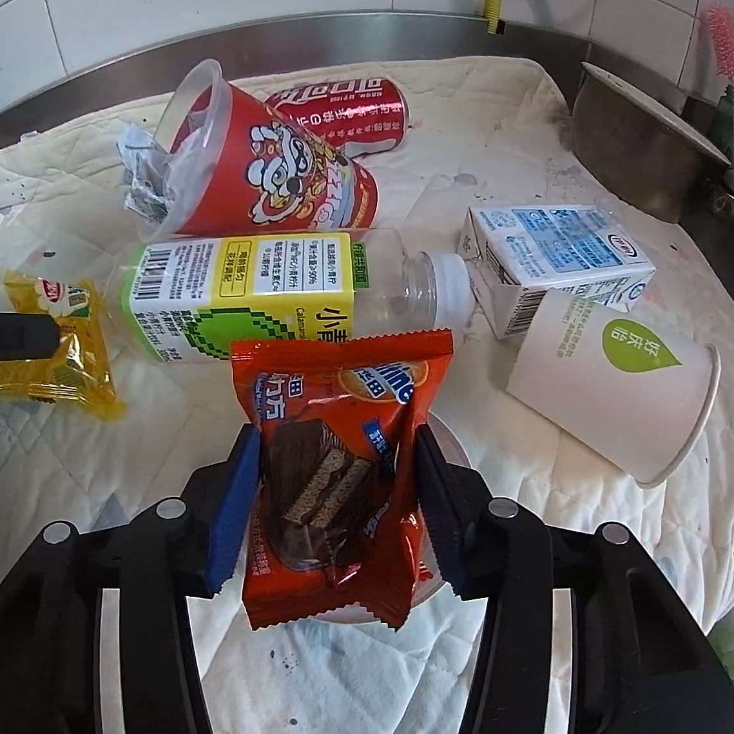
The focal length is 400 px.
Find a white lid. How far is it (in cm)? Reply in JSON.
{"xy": [453, 299], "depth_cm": 16.7}
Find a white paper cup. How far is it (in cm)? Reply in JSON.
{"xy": [636, 392], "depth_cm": 11.4}
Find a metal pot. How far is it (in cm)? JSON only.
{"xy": [643, 153], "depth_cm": 24.1}
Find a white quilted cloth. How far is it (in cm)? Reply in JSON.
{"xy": [461, 165], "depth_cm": 30.7}
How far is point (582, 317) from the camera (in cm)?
13.5
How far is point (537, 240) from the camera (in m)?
0.185
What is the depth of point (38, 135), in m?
0.249
